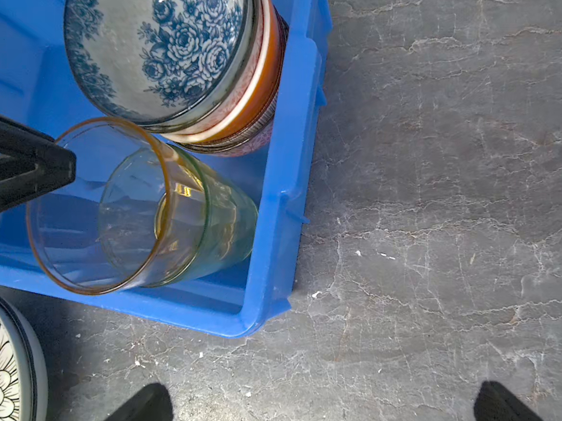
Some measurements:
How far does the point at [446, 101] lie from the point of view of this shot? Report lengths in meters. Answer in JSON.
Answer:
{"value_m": 0.253}
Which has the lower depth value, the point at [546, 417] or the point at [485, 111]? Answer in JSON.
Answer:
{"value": "point at [546, 417]"}
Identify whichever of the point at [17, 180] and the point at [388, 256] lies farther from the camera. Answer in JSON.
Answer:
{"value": "point at [388, 256]"}
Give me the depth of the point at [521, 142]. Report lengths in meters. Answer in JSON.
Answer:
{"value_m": 0.228}
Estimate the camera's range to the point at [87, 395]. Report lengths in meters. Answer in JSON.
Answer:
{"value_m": 0.320}
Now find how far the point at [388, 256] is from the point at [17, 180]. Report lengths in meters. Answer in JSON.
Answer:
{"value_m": 0.225}
